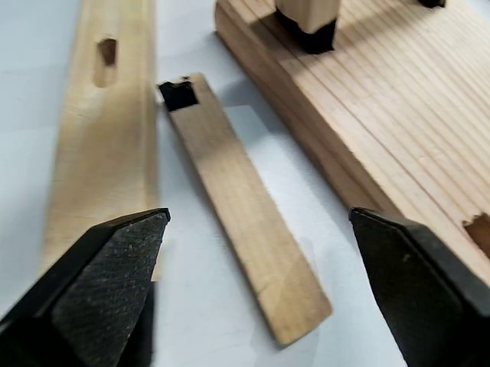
The short loose crossbar is roughly 0.028 meters across.
Physically, the short loose crossbar is about 0.144 meters in length.
